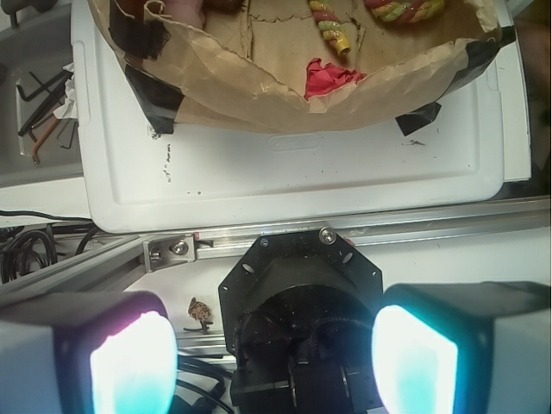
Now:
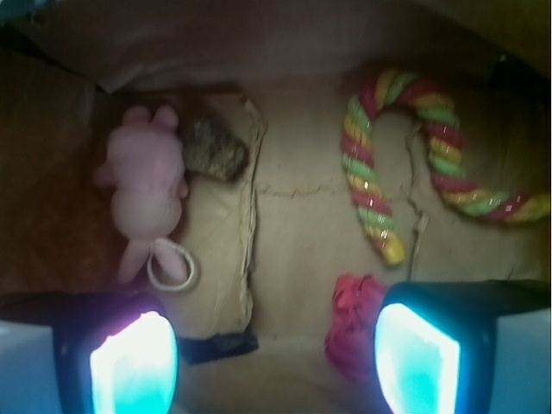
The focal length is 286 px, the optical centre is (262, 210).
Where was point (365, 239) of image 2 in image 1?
[325, 43]
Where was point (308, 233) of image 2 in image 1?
[287, 43]
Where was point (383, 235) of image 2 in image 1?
[335, 33]
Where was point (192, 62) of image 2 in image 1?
out of view
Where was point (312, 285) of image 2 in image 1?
[292, 76]
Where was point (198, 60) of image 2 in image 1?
out of view
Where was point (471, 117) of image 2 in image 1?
out of view
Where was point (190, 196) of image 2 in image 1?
[206, 25]
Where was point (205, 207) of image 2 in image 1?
[217, 31]
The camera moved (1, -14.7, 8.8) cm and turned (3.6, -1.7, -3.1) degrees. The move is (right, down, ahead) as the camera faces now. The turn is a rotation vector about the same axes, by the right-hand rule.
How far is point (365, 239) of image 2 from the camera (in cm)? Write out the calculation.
Same point in image 1: (325, 43)
Lens distortion: small
Without the rotation = (325, 43) rotated by (-3.6, 1.7, 3.1) degrees = (340, 69)
Disparity in y = 69 - 239 = -170 px
Pixels from centre = 69 - 210 = -141 px
Depth = (focal length * move down - pixels from centre * move ahead) / disparity = (286 * (-14.7) - (-141) * 8.8) / (-170) = (-4204.2 - (-1240.8)) / (-170) = -2963.4 / (-170) = 17.4 cm
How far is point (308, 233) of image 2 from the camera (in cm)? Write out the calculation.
Same point in image 1: (287, 43)
Lens distortion: small
Without the rotation = (287, 43) rotated by (-3.6, 1.7, 3.1) degrees = (303, 67)
Disparity in y = 67 - 233 = -166 px
Pixels from centre = 67 - 210 = -143 px
Depth = (focal length * move down - pixels from centre * move ahead) / disparity = (286 * (-14.7) - (-143) * 8.8) / (-166) = (-4204.2 - (-1258.4)) / (-166) = -2945.8 / (-166) = 17.7 cm
